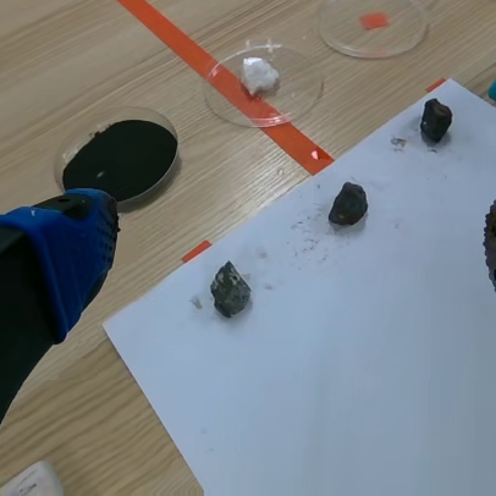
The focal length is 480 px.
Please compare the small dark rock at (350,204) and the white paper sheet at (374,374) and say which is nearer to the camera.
The white paper sheet
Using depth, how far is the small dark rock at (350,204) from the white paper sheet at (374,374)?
0.098m
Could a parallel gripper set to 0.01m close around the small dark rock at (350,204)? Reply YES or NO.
NO
